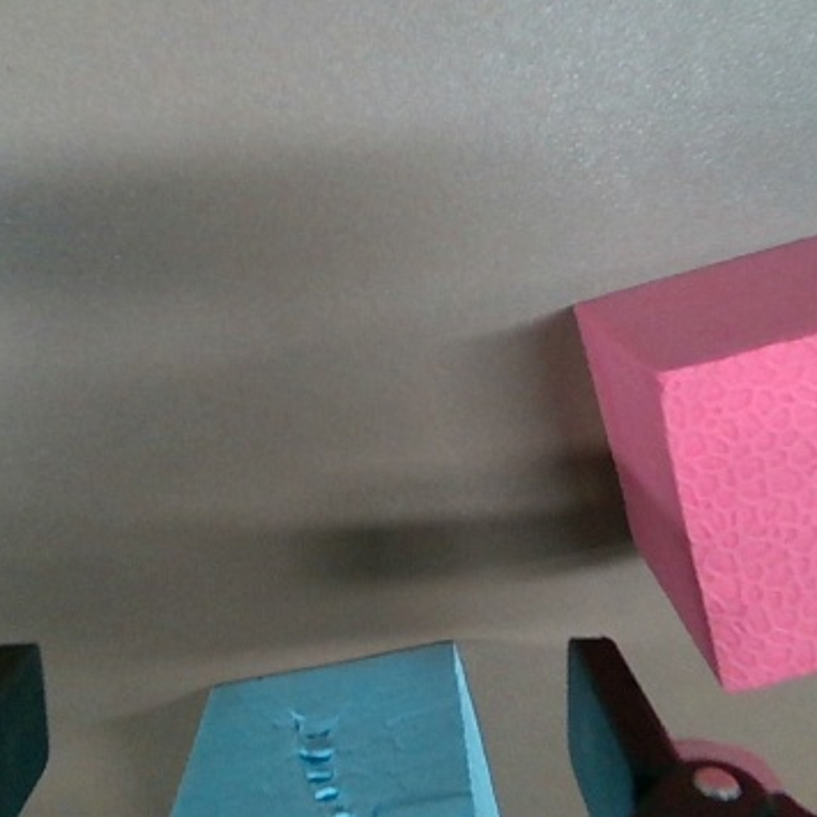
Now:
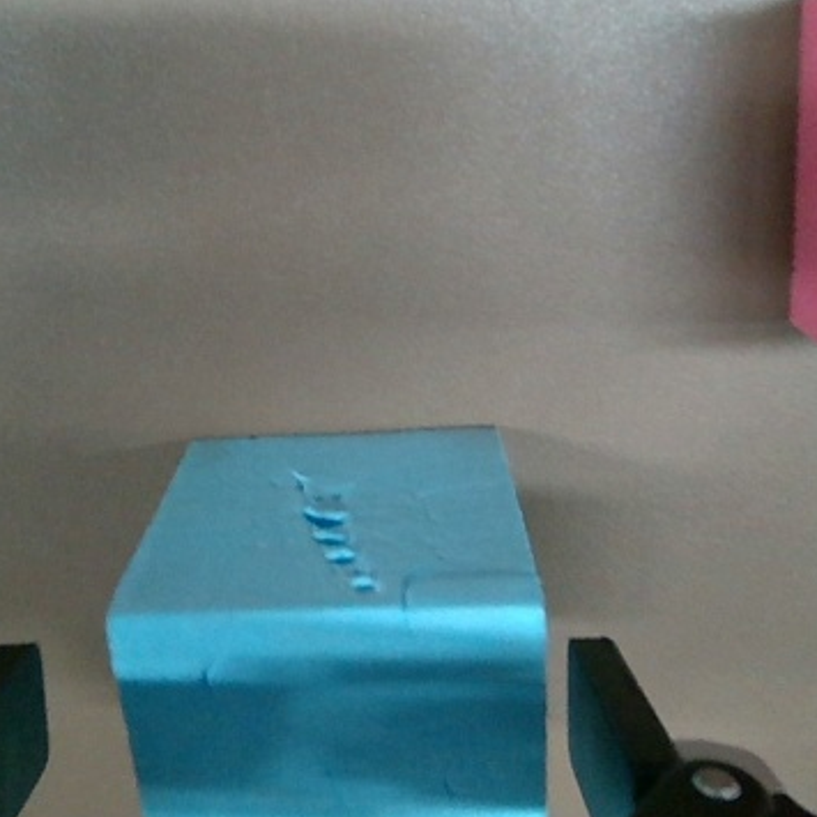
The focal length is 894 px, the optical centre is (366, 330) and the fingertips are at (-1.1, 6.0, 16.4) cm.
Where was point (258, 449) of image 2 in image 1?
[264, 690]
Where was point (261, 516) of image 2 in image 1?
[265, 761]
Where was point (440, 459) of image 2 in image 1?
[407, 682]
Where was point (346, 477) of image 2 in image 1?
[333, 711]
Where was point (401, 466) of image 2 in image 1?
[376, 694]
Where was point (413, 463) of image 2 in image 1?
[385, 690]
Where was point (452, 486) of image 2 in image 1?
[414, 711]
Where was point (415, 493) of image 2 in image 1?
[385, 722]
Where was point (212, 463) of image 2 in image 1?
[228, 711]
